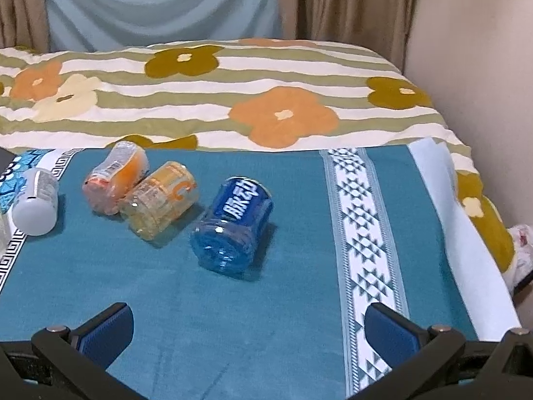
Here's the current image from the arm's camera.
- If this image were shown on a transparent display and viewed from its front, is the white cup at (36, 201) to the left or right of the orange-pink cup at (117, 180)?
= left
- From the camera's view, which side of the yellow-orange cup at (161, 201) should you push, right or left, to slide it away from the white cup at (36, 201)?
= left
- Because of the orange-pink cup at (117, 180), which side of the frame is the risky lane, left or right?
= left
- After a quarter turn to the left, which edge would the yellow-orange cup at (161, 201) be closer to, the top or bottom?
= bottom
